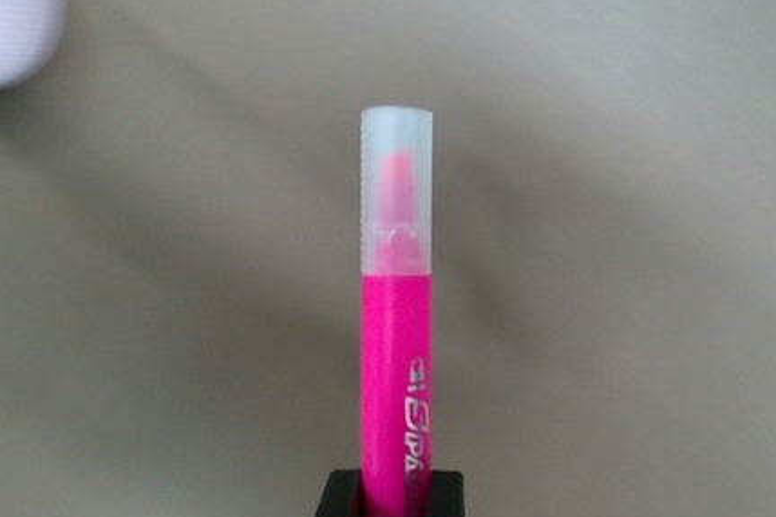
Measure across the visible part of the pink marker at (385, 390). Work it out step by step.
True span ~ 1.5 cm
Edge pixels: (360, 390), (431, 390)
Apparent span = 431 - 360 = 71 px
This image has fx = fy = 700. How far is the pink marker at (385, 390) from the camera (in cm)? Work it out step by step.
Distance = focal length * true span / apparent span = 700 * 1.5 / 71 = 14.8 cm
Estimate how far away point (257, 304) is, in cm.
30.7
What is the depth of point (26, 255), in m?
0.31
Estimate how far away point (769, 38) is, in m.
0.25
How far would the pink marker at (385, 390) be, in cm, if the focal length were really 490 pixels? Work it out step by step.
Distance = focal length * true span / apparent span = 490 * 1.5 / 71 = 10.4 cm
